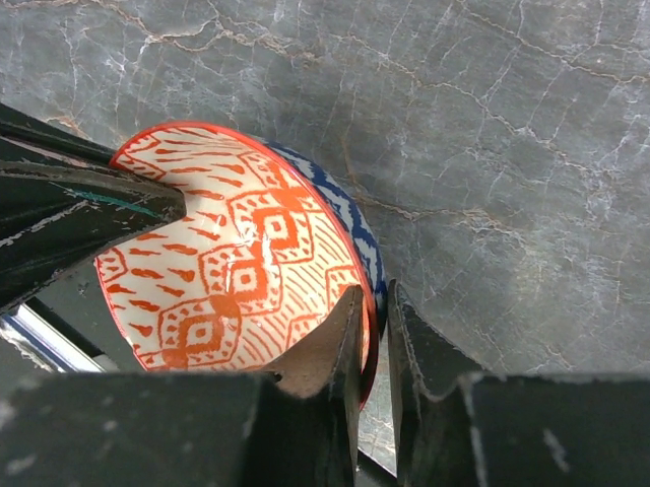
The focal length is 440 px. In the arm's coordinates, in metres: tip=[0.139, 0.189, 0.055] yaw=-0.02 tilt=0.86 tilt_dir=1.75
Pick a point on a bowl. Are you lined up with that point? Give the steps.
Bowl: at (225, 283)
Spot straight below the gripper: (400, 277)
Gap right in the image ≈ -0.071 m
Gap up in the image ≈ -0.001 m
Image right, in the arm's axes = (cos(yaw), sin(yaw)) = (cos(-0.02), sin(-0.02)) = (1.000, -0.020)
Image up, in the arm's axes = (-sin(yaw), cos(yaw)) = (0.020, 1.000)
Move = gap right × image right + gap up × image up = -0.071 × (1.000, -0.020) + (-0.001) × (0.020, 1.000) = (-0.071, 0.000) m
New position = tip + move = (0.139, 0.189) + (-0.071, 0.000) = (0.068, 0.189) m
Distance to move = √((-0.071)² + 0.000²) = 0.071 m
Lined up (within 0.02 m)? 0.071 ≥ 0.02, so no
